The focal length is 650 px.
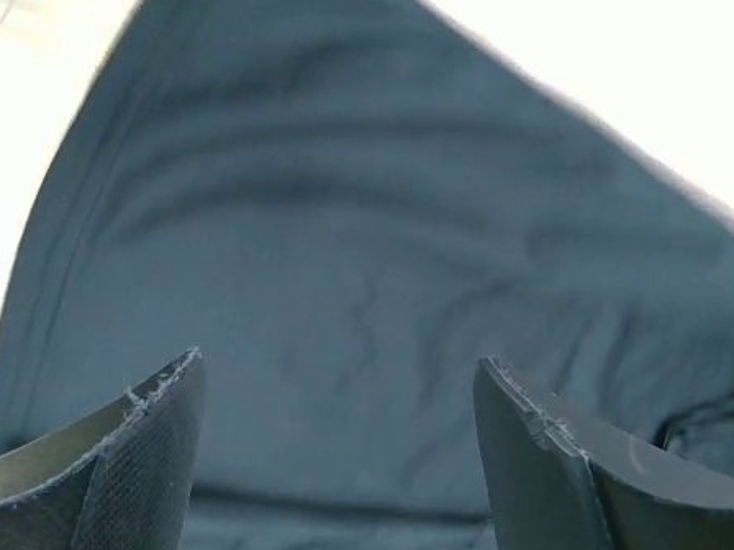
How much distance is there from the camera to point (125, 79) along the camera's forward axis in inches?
8.82

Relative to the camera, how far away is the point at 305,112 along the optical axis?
0.820 feet

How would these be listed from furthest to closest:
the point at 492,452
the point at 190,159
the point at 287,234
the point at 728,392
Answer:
the point at 728,392
the point at 287,234
the point at 190,159
the point at 492,452

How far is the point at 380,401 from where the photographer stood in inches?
12.06

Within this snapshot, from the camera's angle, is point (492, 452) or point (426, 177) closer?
point (492, 452)

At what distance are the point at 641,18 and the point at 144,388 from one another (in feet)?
0.893

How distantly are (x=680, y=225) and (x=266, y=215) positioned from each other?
21.9cm

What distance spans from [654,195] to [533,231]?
7.1cm

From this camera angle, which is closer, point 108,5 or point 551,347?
point 108,5

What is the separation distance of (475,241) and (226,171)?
0.386 feet

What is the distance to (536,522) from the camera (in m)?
0.103

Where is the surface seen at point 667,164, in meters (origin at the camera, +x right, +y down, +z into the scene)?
(0.149, -0.055, 0.321)

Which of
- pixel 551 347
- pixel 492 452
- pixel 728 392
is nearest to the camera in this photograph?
pixel 492 452

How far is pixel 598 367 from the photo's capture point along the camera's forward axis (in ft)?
1.146

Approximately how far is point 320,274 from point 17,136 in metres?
0.124

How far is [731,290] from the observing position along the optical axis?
1.203 ft

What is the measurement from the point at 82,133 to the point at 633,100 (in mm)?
239

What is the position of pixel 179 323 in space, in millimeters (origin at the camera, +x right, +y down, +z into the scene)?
(-76, 20, 259)

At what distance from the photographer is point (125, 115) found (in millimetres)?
228

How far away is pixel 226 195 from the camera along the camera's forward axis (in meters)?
0.250

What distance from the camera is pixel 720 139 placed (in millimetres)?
328

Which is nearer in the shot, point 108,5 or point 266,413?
point 108,5

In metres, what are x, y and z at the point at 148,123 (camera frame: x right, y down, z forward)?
(-0.079, -0.054, 0.231)
